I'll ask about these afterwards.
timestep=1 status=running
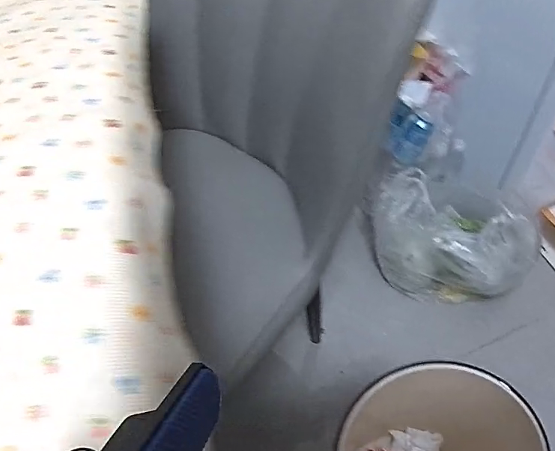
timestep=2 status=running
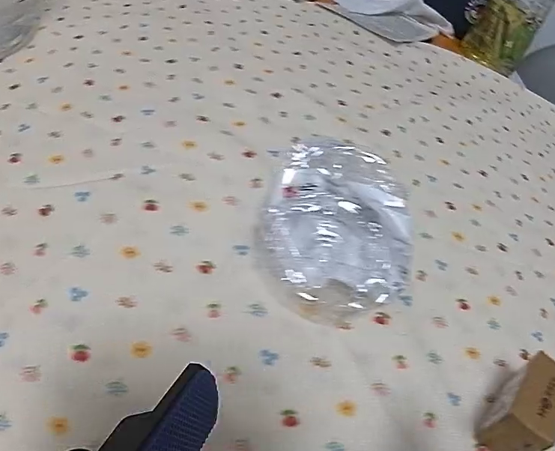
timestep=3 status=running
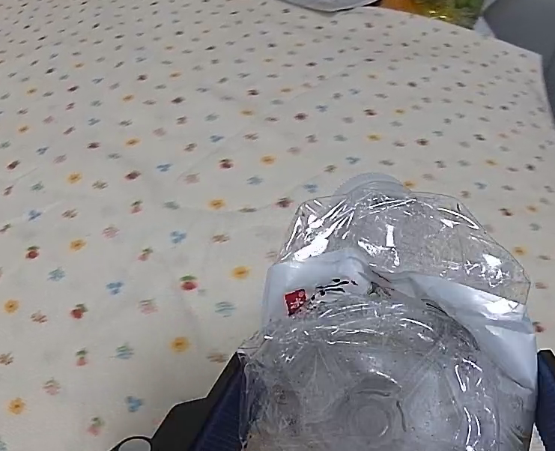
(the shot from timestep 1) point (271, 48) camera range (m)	0.559
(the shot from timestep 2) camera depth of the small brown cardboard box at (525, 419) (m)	0.157
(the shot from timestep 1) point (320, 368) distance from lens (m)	0.911
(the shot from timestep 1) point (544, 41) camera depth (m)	0.740
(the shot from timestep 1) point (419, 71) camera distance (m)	1.043
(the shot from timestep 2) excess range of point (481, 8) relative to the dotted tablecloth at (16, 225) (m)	0.371
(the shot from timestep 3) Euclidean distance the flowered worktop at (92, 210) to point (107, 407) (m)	0.110
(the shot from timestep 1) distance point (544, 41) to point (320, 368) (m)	0.804
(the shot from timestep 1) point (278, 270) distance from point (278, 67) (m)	0.252
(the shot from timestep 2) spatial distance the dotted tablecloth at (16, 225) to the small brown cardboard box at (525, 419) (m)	0.247
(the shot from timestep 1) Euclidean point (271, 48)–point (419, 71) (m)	0.616
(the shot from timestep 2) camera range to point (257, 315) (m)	0.204
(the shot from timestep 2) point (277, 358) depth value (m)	0.191
